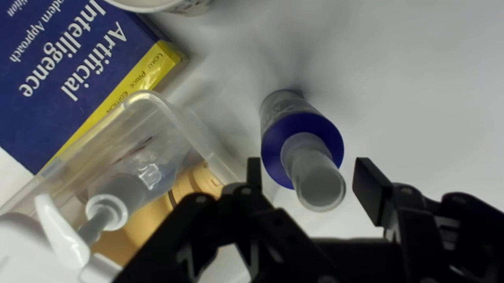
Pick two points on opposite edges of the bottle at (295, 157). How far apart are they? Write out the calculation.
Real size: about 4.7 cm
Opposite edges: (275, 181), (329, 120)
Size in the image = sqrt((329 - 275)^2 + (181 - 120)^2) = 81 px
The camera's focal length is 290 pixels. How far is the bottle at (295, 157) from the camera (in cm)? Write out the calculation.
Depth = focal length * real size / size in the image = 290 * 4.7 / 81 = 16.8 cm
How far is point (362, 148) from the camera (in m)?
0.308
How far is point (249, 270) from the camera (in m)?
0.112
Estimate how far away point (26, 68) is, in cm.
25.0
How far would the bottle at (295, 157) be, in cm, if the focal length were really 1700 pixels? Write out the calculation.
Depth = focal length * real size / size in the image = 1700 * 4.7 / 81 = 98.6 cm
